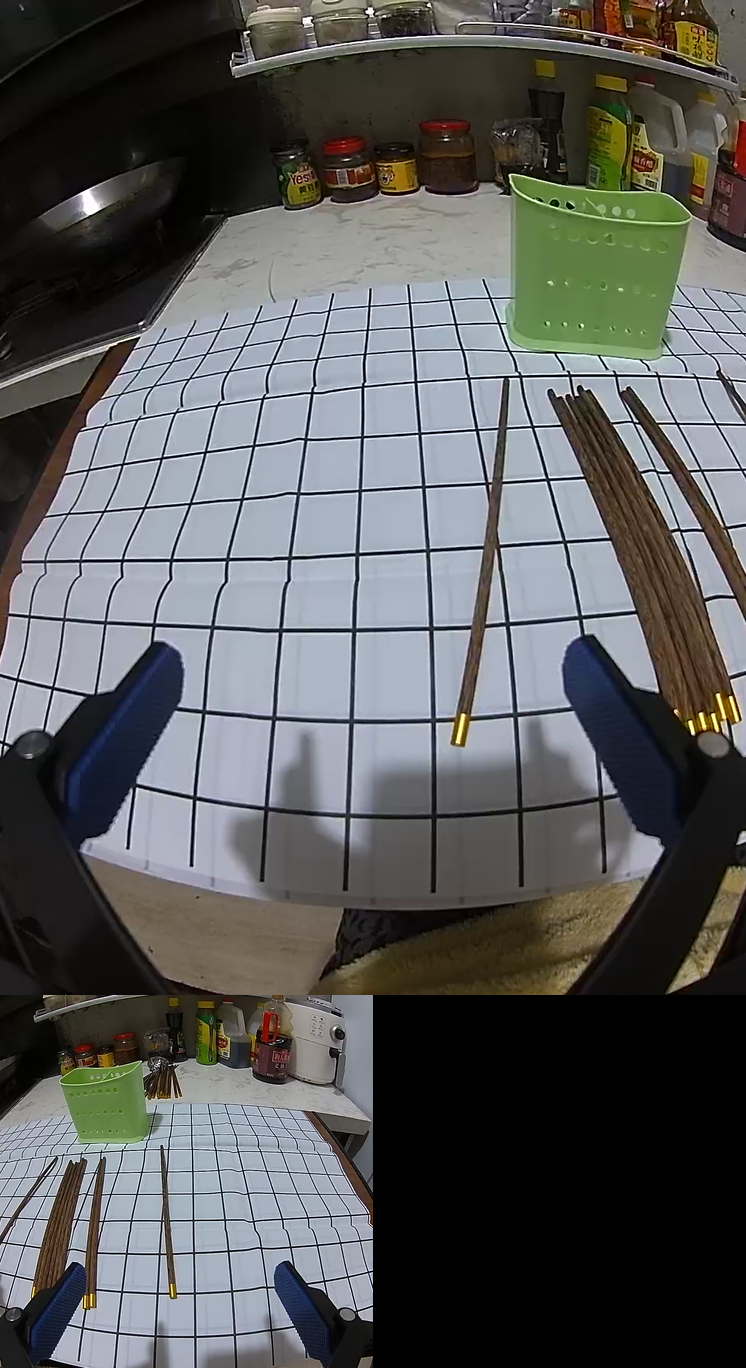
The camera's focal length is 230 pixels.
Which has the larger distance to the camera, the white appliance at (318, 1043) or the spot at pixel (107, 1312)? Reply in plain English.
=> The farther one is the white appliance at (318, 1043).
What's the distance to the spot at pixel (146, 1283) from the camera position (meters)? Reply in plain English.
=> Depth: 0.236 m.
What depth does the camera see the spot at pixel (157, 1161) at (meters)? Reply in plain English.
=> About 0.379 m from the camera.
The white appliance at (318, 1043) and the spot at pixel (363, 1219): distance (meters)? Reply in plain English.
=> Around 0.584 m.
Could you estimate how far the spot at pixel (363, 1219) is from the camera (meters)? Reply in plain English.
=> It's roughly 0.282 m from the lens.
